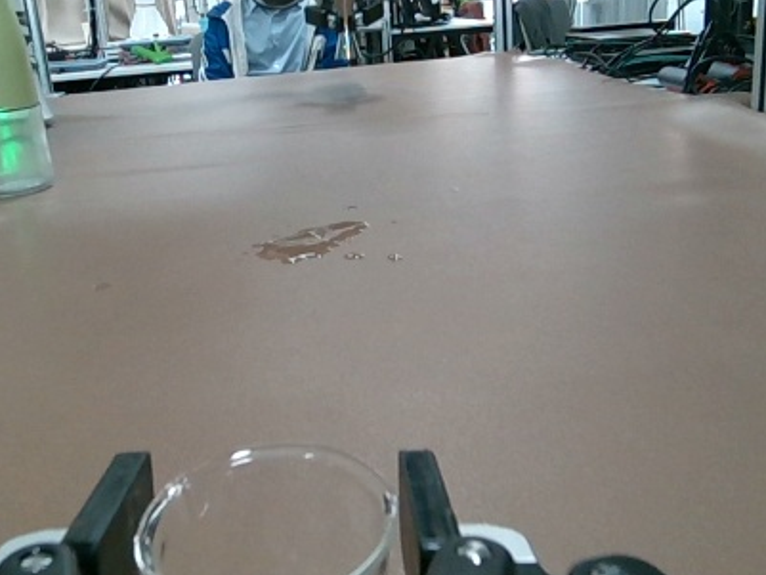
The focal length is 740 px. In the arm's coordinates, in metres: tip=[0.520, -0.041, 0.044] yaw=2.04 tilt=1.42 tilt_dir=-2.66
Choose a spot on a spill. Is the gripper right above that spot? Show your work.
Spill: at (314, 241)
Where the gripper would land: below the picture
Gap right in the picture: about 0.003 m
Gap up in the picture: about 0.339 m
Picture right, in the arm's axes = (cos(yaw), sin(yaw)) = (cos(2.04), sin(2.04)) = (-0.452, 0.892)
Picture up, in the arm's axes = (-sin(yaw), cos(yaw)) = (-0.892, -0.452)
Move = gap right * picture right + gap up * picture up = 0.003 * (-0.452, 0.892) + 0.339 * (-0.892, -0.452) = (-0.304, -0.151) m
Goal = tip + move = (0.520, -0.041) + (-0.304, -0.151) = (0.216, -0.192) m
Length of the move = sqrt((-0.304)^2 + (-0.151)^2) = 0.339 m
Lined up (within 0.02 m)? 0.339 >= 0.02, so no
